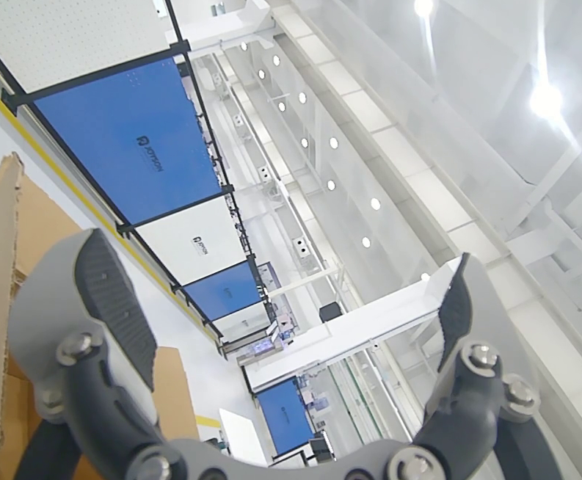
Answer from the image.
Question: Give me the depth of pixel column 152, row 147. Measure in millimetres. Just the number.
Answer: 2751

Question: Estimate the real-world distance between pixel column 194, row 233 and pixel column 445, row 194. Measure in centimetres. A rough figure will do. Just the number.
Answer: 404

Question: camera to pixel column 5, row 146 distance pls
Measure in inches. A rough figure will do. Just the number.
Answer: 74

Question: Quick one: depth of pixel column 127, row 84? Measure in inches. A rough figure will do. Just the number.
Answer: 90

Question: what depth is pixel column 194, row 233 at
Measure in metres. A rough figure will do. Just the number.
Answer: 3.78

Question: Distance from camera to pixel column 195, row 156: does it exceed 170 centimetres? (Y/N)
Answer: Y

